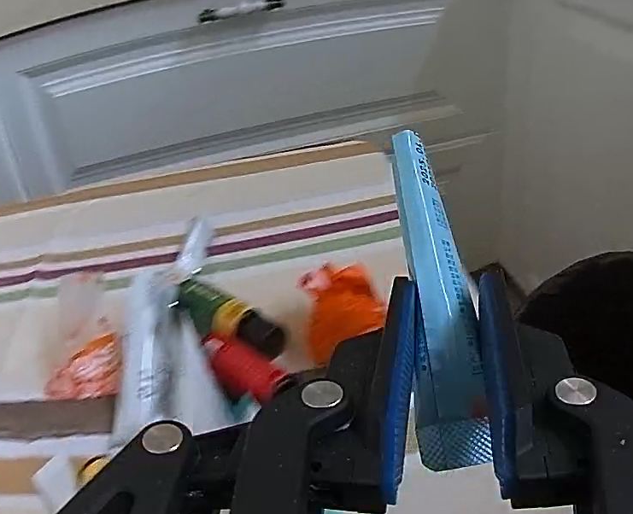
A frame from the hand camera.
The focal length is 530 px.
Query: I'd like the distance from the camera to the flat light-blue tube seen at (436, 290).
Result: ~11.7 cm
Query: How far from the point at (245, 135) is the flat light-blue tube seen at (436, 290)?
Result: ~68.5 cm
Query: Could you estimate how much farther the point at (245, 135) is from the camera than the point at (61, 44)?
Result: ~14.8 cm
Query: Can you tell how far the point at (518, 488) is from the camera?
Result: ~6.4 cm
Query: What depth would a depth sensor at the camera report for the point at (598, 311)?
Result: ~39.0 cm
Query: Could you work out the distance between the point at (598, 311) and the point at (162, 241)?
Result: ~34.8 cm
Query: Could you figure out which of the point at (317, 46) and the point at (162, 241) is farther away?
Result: the point at (317, 46)
